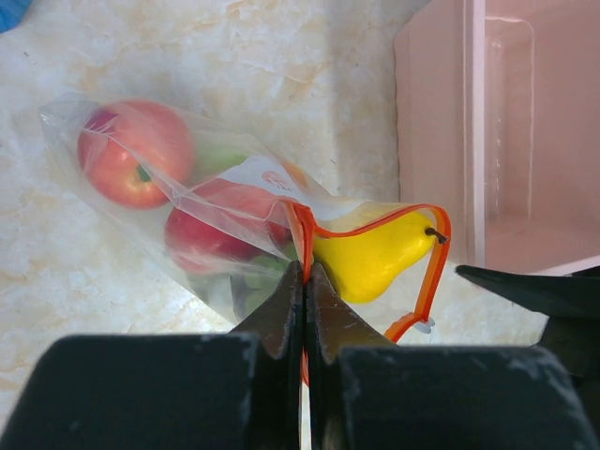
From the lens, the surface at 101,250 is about 0.338 m away.
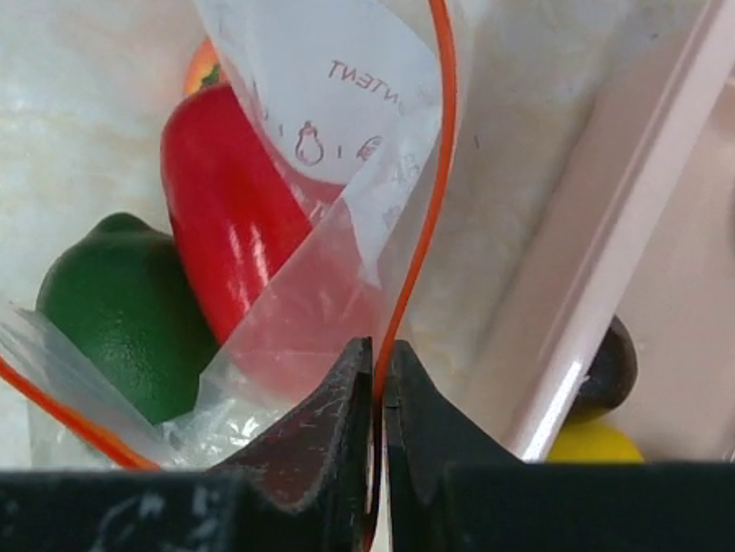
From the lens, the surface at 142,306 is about 0.221 m away.
